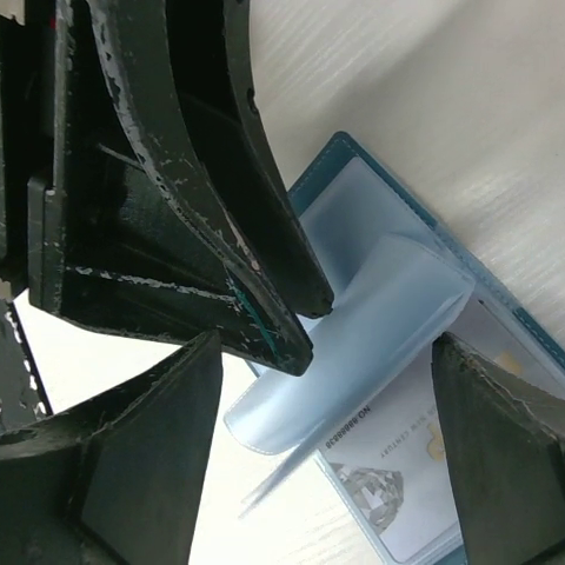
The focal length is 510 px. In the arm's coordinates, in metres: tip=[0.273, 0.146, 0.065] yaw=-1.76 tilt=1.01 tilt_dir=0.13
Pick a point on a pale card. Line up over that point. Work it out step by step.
Pale card: pixel (424, 470)
Going straight down, the gripper lands at: (369, 336)
Offset right in the image: about 0.016 m
Offset up in the image: about -0.048 m
Image right, in the arm's axes = (cos(yaw), sin(yaw)) = (cos(-1.76), sin(-1.76)) = (-0.188, -0.982)
Image up, in the arm's axes = (-sin(yaw), cos(yaw)) = (0.982, -0.188)
Move = offset right * image right + offset up * image up = 0.016 * (-0.188, -0.982) + (-0.048) * (0.982, -0.188) = (-0.050, -0.007) m
Goal = tip + move = (0.273, 0.146) + (-0.050, -0.007) = (0.223, 0.139) m
Length of the move = sqrt((-0.050)^2 + (-0.007)^2) = 0.050 m
Lined up before the move (within 0.02 m)? 0.050 >= 0.02, so no
